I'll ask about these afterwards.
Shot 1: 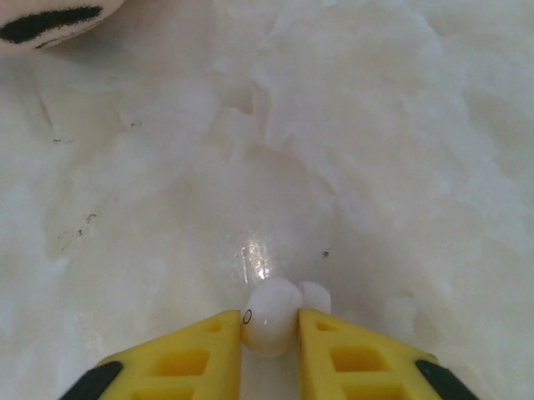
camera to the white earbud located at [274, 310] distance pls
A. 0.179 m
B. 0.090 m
B
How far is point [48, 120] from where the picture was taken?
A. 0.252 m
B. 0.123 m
B
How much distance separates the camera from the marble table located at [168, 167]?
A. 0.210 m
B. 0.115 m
B
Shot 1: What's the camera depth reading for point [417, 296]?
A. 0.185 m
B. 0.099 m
B
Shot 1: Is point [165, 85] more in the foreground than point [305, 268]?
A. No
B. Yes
A
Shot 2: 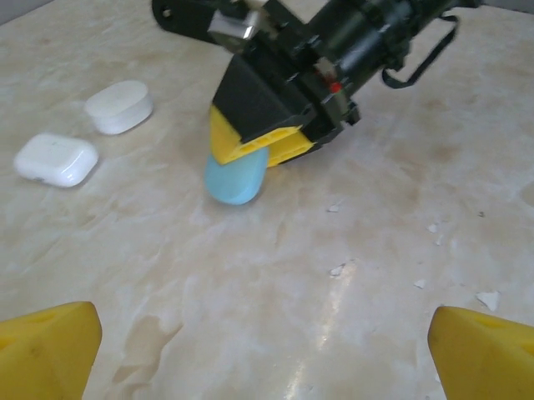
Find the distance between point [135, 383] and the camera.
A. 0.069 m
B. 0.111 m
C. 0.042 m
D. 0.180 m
D
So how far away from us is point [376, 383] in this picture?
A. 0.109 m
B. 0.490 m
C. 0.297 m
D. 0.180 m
D
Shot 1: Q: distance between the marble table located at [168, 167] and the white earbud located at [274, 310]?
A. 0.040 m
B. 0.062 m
B
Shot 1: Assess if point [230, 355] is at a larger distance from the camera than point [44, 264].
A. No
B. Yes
A
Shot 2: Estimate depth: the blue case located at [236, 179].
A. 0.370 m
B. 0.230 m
B
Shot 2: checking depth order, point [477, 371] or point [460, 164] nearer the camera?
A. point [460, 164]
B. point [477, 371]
B
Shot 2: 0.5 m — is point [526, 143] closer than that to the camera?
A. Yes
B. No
A
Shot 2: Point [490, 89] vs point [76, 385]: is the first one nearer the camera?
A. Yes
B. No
B
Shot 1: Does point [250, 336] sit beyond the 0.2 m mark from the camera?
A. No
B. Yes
A
